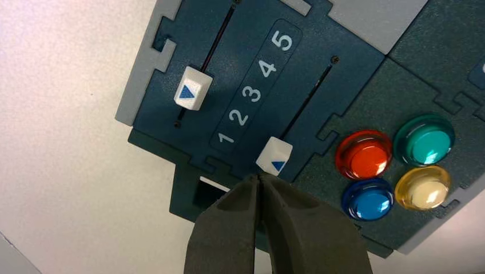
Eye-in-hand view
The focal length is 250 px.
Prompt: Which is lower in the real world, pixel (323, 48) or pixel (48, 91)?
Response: Pixel (48, 91).

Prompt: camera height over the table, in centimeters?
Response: 21.8 centimeters.

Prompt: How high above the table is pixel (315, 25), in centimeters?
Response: 8.7 centimeters.

